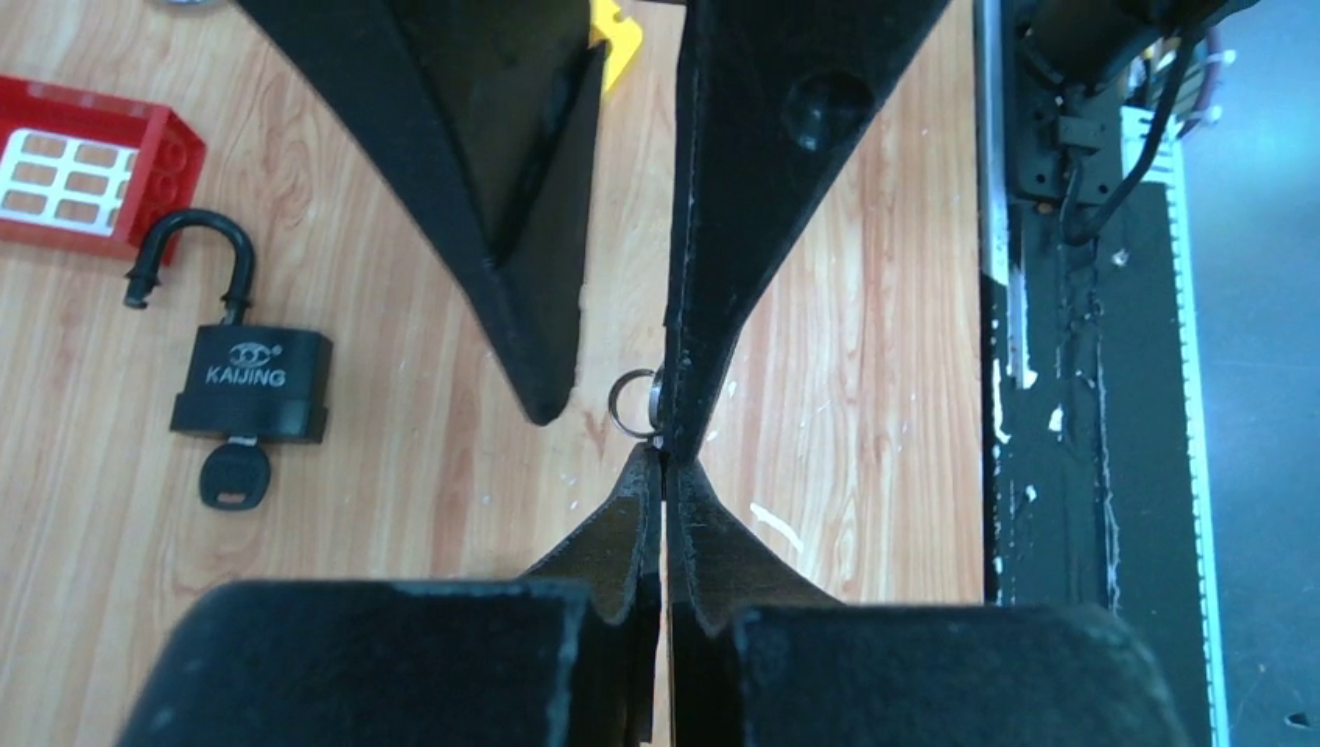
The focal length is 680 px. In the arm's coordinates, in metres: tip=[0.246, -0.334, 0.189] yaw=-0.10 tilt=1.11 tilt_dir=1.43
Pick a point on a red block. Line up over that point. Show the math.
Red block: at (86, 164)
Spot straight below the gripper: (627, 495)
Offset right in the image ≈ -0.256 m
Offset up in the image ≈ 0.144 m
Image right, in the arm's axes = (cos(yaw), sin(yaw)) = (cos(-0.10), sin(-0.10)) = (0.995, -0.100)
Image up, in the arm's axes = (-sin(yaw), cos(yaw)) = (0.100, 0.995)
Move = offset right * image right + offset up * image up = -0.256 * (0.995, -0.100) + 0.144 * (0.100, 0.995) = (-0.240, 0.169) m
New position = tip + move = (0.246, -0.334) + (-0.240, 0.169) = (0.006, -0.165) m
Distance to move = sqrt((-0.240)^2 + 0.169^2) = 0.294 m
Already lined up (within 0.02 m)? 0.294 >= 0.02, so no
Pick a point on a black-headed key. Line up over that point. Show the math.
Black-headed key: at (234, 475)
Spot straight below the gripper: (627, 495)
Offset right in the image ≈ -0.166 m
Offset up in the image ≈ 0.003 m
Image right, in the arm's axes = (cos(yaw), sin(yaw)) = (cos(-0.10), sin(-0.10)) = (0.995, -0.100)
Image up, in the arm's axes = (-sin(yaw), cos(yaw)) = (0.100, 0.995)
Move = offset right * image right + offset up * image up = -0.166 * (0.995, -0.100) + 0.003 * (0.100, 0.995) = (-0.165, 0.020) m
New position = tip + move = (0.246, -0.334) + (-0.165, 0.020) = (0.081, -0.314) m
Distance to move = sqrt((-0.165)^2 + 0.020^2) = 0.166 m
Already lined up (within 0.02 m)? 0.166 >= 0.02, so no
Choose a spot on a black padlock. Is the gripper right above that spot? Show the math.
Black padlock: at (249, 382)
Spot straight below the gripper: (627, 495)
Offset right in the image ≈ -0.161 m
Offset up in the image ≈ 0.041 m
Image right, in the arm's axes = (cos(yaw), sin(yaw)) = (cos(-0.10), sin(-0.10)) = (0.995, -0.100)
Image up, in the arm's axes = (-sin(yaw), cos(yaw)) = (0.100, 0.995)
Move = offset right * image right + offset up * image up = -0.161 * (0.995, -0.100) + 0.041 * (0.100, 0.995) = (-0.156, 0.057) m
New position = tip + move = (0.246, -0.334) + (-0.156, 0.057) = (0.090, -0.277) m
Distance to move = sqrt((-0.156)^2 + 0.057^2) = 0.166 m
Lined up (within 0.02 m)? 0.166 >= 0.02, so no
